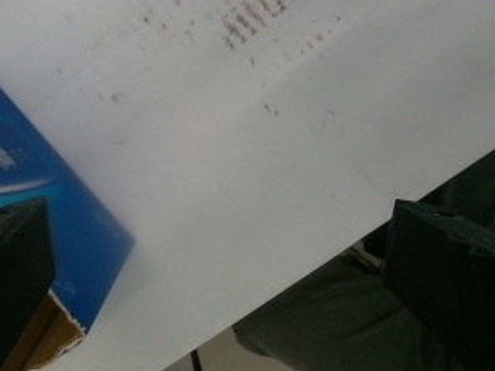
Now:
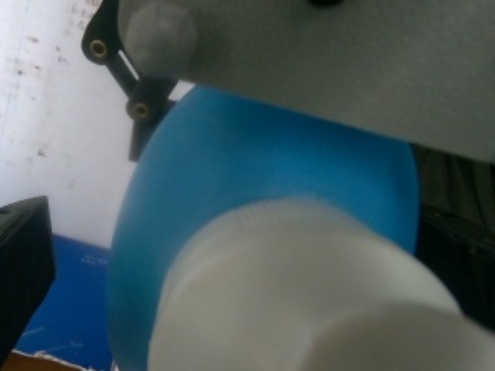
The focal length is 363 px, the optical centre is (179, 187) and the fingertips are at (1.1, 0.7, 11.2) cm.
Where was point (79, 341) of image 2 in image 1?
[74, 288]
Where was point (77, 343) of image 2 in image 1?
[71, 288]
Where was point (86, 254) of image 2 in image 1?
[98, 211]
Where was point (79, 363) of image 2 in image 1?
[68, 308]
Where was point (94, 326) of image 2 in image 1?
[88, 281]
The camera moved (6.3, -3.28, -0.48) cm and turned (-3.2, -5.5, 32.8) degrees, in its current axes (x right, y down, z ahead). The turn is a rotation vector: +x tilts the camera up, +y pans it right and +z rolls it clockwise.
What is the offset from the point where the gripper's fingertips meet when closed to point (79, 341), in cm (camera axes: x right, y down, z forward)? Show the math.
Same point in image 1: (74, 288)
Lens distortion: small
Corrected for the turn = (74, 288) rotated by (3.2, 5.5, -32.8) degrees = (173, 296)
Shift in x = 173 - 79 = 94 px
Pixels from centre = 173 - 179 = -6 px
Depth = (focal length * move right - pixels from centre * move ahead) / shift = (363 * 6.3 - (-6) * (-0.48)) / 94 = (2286.9 - 2.88) / 94 = 2284.02 / 94 = 24.3 cm
Right of the camera = (x - centre x) * depth / focal length = (79 - 179) * 24.3 / 363 = -6.7 cm
Down from the camera = (y - centre y) * depth / focal length = (341 - 187) * 24.3 / 363 = 10.3 cm
From the fingertips = (right, down, depth) - fingertips = (-6.7, 10.3, 24.3) - (1.1, 0.7, 11.2) = (-7.8, 9.6, 13.1) cm
Is that point where the fingertips would close? no
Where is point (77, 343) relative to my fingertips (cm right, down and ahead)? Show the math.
Same point in image 1: (71, 288)
Lens distortion: small
Corrected for the turn = (71, 288) rotated by (3.2, 5.5, -32.8) degrees = (171, 297)
Shift in x = 171 - 77 = 94 px
Pixels from centre = 171 - 179 = -8 px
Depth = (focal length * move right - pixels from centre * move ahead) / shift = (363 * 6.3 - (-8) * (-0.48)) / 94 = (2286.9 - 3.84) / 94 = 2283.06 / 94 = 24.3 cm
Right of the camera = (x - centre x) * depth / focal length = (77 - 179) * 24.3 / 363 = -6.8 cm
Down from the camera = (y - centre y) * depth / focal length = (343 - 187) * 24.3 / 363 = 10.4 cm
From the fingertips = (right, down, depth) - fingertips = (-6.8, 10.4, 24.3) - (1.1, 0.7, 11.2) = (-7.9, 9.7, 13.1) cm
Is that point where the fingertips would close? no
